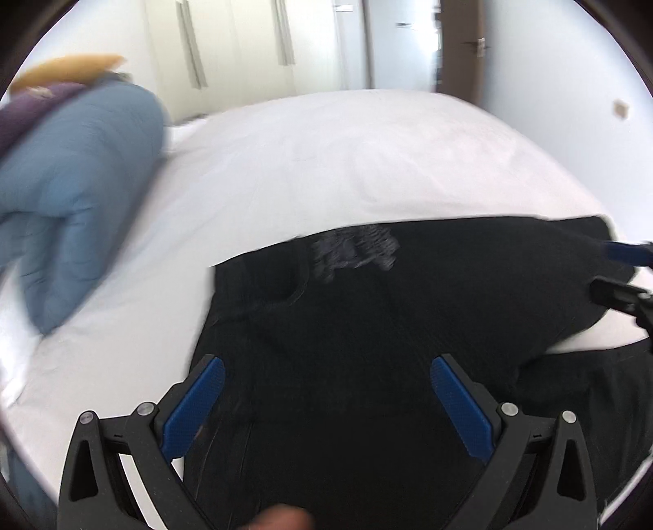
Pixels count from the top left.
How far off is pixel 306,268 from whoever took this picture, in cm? 24.9 cm.
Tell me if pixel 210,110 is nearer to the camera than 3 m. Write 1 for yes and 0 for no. 1
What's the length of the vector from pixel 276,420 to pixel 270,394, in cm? 2.2 cm.
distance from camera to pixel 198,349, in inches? 8.1 in.
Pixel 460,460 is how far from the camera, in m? 0.130 m.
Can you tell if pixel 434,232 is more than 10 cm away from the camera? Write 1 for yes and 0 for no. 1
